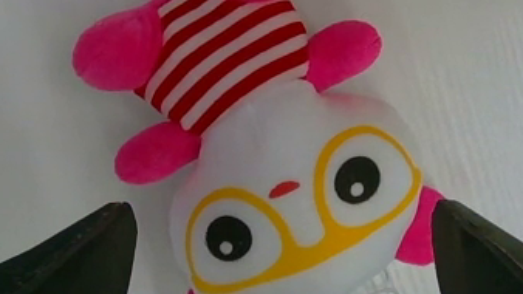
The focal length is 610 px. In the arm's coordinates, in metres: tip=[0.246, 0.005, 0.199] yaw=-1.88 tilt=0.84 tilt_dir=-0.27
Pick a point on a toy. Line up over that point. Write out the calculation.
Toy: at (302, 197)
Going straight down, the gripper lands at: (295, 178)
Error right in the image: about 0.002 m
Error up in the image: about -0.008 m
Image right, in the arm's axes = (cos(yaw), sin(yaw)) = (cos(-1.88), sin(-1.88)) = (-0.304, -0.953)
Image up, in the arm's axes = (-sin(yaw), cos(yaw)) = (0.953, -0.304)
Move = error right * image right + error up * image up = 0.002 * (-0.304, -0.953) + (-0.008) * (0.953, -0.304) = (-0.008, 0.001) m
New position = tip + move = (0.246, 0.005) + (-0.008, 0.001) = (0.238, 0.006) m
Length of the move = sqrt((-0.008)^2 + 0.001^2) = 0.008 m
Lined up before moving (within 0.02 m)? 0.008 < 0.02, so yes
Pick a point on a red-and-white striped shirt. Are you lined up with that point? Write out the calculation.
Red-and-white striped shirt: at (229, 47)
Going straight down, the gripper lands at: (295, 178)
Error right in the image: about -0.030 m
Error up in the image: about 0.057 m
Image right, in the arm's axes = (cos(yaw), sin(yaw)) = (cos(-1.88), sin(-1.88)) = (-0.304, -0.953)
Image up, in the arm's axes = (-sin(yaw), cos(yaw)) = (0.953, -0.304)
Move = error right * image right + error up * image up = -0.030 * (-0.304, -0.953) + 0.057 * (0.953, -0.304) = (0.063, 0.011) m
New position = tip + move = (0.246, 0.005) + (0.063, 0.011) = (0.309, 0.016) m
Length of the move = sqrt(0.063^2 + 0.011^2) = 0.064 m
Lined up (within 0.02 m)? 0.064 >= 0.02, so no
